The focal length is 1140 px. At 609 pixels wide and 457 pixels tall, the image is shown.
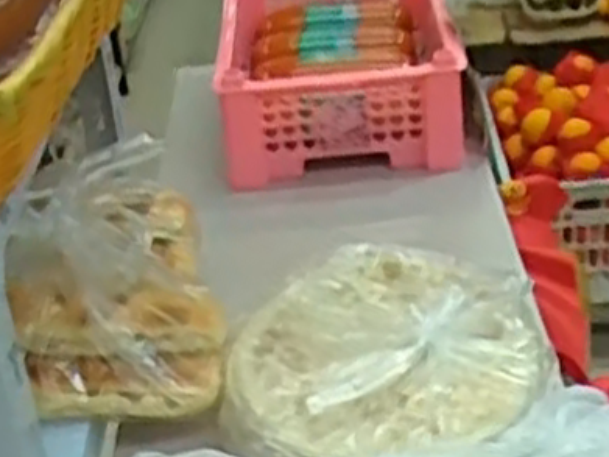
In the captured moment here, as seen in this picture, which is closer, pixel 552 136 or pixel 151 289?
pixel 151 289

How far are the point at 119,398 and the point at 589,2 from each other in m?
1.531

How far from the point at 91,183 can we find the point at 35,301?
98 millimetres

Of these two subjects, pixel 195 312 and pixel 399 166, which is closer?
pixel 195 312

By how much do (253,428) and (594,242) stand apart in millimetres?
1372

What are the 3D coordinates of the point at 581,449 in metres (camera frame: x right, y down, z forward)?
(0.159, 0.127, 0.649)

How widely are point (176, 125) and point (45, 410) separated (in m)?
0.543

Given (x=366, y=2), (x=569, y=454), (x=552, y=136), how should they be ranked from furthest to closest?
(x=552, y=136) → (x=366, y=2) → (x=569, y=454)

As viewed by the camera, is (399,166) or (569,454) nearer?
(569,454)

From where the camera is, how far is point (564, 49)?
6.794 feet

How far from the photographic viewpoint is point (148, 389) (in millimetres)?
698

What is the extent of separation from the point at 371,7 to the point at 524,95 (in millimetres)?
1077

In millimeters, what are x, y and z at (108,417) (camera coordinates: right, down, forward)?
(-120, 115, 700)

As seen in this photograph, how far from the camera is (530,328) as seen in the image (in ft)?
2.310

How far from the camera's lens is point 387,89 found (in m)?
0.925

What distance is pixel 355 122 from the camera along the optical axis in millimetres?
945

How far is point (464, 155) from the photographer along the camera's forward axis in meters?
0.948

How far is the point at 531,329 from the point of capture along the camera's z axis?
0.704 metres

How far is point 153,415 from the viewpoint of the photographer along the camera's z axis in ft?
2.294

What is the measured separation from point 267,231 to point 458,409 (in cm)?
33.1

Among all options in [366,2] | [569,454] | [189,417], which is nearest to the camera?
[569,454]

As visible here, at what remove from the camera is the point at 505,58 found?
2051 mm

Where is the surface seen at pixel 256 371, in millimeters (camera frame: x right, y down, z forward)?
(-29, 88, 697)
